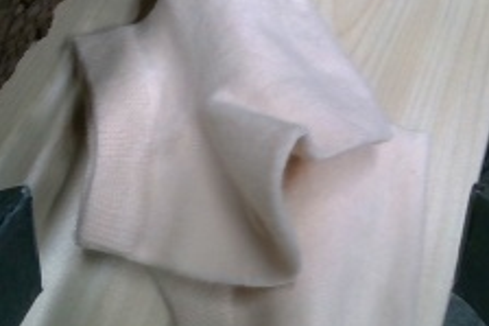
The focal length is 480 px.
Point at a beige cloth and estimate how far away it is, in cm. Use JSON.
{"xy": [256, 171], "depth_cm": 11.2}
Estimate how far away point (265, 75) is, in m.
0.127
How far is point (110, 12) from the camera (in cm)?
16.0
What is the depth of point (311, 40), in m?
0.147
